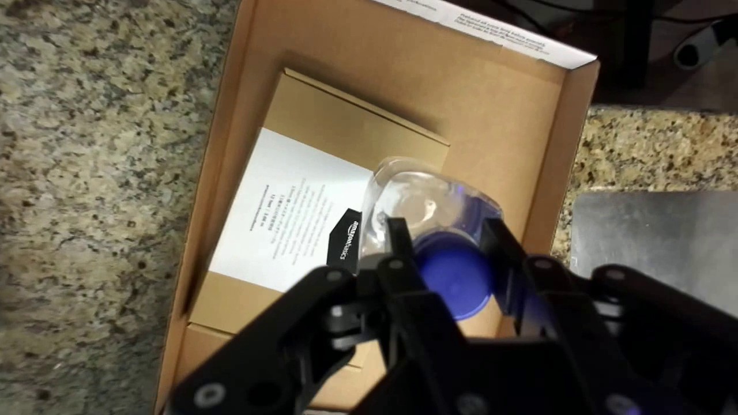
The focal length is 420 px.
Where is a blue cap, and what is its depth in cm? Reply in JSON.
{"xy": [452, 263], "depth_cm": 14.8}
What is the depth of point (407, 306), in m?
0.099
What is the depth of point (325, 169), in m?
0.366
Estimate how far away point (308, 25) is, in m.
0.370
